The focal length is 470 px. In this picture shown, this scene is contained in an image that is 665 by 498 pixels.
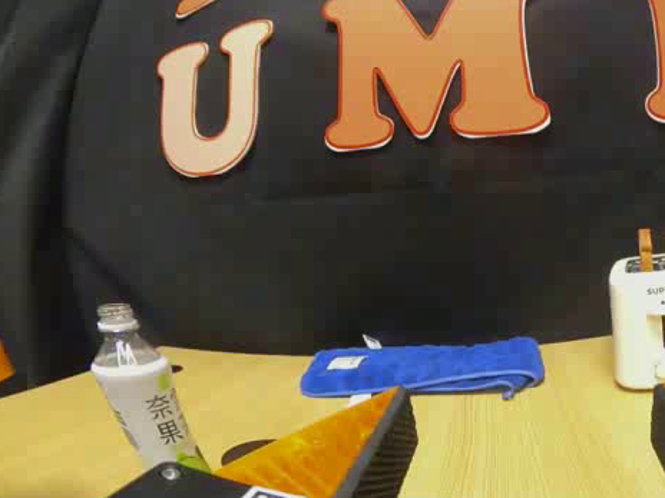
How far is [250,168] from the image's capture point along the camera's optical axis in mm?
809

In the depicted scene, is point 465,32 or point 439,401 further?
point 465,32

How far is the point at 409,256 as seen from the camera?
2.422 ft

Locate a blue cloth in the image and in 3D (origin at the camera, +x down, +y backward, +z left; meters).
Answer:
(423, 367), at (0.185, -0.608, -0.114)

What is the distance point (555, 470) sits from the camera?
0.320 metres

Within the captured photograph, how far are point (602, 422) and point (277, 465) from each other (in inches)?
15.93

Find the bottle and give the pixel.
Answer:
(145,389)

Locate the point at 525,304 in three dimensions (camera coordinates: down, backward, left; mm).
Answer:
(106, -683, -301)

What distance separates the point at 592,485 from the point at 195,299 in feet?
2.497

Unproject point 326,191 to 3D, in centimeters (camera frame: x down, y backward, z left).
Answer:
(-10.7, -76.5, 1.2)

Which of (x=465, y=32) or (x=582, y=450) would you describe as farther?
(x=465, y=32)

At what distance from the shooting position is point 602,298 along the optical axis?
634 mm

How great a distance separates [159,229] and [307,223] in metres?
0.320

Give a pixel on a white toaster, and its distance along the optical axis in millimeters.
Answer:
[664,316], 393 millimeters

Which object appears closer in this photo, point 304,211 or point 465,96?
point 465,96

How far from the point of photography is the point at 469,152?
2.166 ft

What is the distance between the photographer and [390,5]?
65.7 centimetres

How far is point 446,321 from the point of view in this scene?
0.741 m

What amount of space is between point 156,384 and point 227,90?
2.226 ft

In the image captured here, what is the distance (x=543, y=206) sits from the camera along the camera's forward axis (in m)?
0.635
